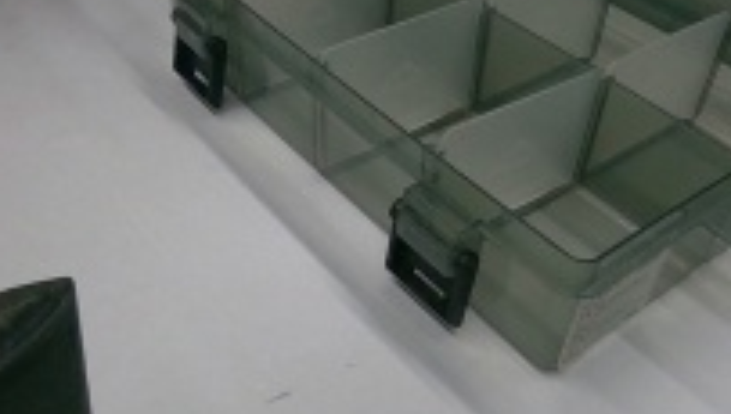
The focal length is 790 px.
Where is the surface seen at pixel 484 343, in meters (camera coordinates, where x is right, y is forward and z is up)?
(0.030, 0.196, -0.035)

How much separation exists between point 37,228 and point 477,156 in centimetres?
12.4

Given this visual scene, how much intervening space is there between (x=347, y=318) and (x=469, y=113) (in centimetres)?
9.9

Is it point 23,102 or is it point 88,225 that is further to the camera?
point 23,102

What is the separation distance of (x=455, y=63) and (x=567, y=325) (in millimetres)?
106

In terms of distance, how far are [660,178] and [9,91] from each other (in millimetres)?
215

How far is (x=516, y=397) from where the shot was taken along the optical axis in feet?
0.604

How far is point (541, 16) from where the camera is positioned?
26.6 centimetres

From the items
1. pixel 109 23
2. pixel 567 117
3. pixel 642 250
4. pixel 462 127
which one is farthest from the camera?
pixel 109 23

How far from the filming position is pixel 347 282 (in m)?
0.211

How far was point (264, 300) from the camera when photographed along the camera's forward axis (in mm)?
205

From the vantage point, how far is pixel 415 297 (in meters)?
0.207

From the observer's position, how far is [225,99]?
276 millimetres

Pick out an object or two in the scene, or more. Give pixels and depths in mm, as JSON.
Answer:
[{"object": "box", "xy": [502, 59], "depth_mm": 250}]

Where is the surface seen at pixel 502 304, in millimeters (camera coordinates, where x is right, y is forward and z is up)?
(34, 191, -24)

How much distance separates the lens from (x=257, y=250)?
0.719 feet

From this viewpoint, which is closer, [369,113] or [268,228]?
[369,113]

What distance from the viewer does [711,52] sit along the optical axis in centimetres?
25.1
